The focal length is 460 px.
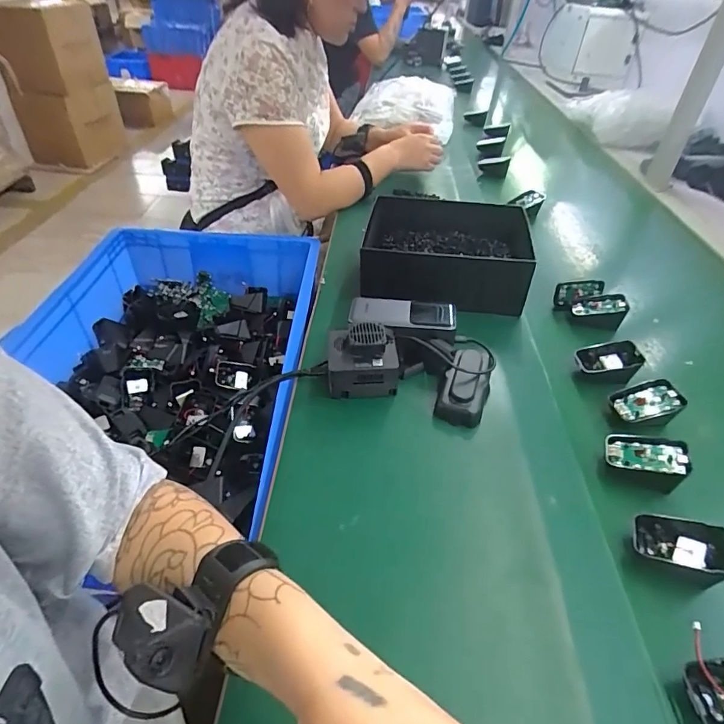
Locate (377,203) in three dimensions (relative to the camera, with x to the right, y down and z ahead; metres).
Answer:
(0.027, -0.267, 0.774)

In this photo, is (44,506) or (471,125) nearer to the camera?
(44,506)

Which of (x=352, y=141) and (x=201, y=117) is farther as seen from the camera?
(x=352, y=141)

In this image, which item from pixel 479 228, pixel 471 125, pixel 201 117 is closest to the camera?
pixel 479 228

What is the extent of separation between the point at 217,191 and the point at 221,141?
0.332ft

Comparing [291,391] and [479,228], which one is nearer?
[291,391]

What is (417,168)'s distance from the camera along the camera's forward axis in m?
0.985

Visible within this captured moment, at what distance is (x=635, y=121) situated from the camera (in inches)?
52.72

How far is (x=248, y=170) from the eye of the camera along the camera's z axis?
3.054 ft

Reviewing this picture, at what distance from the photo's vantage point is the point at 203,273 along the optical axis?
933mm

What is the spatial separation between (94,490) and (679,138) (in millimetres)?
1279

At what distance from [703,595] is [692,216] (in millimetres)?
1060

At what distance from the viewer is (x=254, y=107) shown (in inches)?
31.53

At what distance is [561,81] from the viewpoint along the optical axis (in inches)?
92.09

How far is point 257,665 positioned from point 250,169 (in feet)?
2.942

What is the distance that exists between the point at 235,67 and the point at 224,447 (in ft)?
2.084

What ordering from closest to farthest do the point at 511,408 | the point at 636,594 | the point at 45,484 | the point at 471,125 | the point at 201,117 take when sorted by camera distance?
1. the point at 45,484
2. the point at 636,594
3. the point at 511,408
4. the point at 201,117
5. the point at 471,125

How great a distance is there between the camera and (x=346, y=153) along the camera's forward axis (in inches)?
44.84

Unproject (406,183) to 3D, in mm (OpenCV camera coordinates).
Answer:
(99, -395, 1012)

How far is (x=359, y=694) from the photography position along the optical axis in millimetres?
184

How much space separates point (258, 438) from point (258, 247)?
16.99 inches

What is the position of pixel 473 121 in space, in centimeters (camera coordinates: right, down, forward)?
(36.4, -78.2, 149.0)

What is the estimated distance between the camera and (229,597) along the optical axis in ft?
0.819
